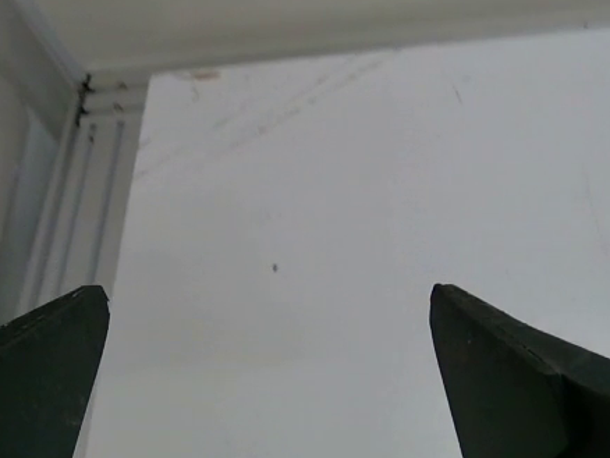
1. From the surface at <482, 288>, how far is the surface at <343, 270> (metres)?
0.102 m
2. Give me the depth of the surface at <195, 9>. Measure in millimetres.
514 mm
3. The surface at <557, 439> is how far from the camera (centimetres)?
8.2 cm
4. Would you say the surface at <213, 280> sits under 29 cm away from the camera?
No
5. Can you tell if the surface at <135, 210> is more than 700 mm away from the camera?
No
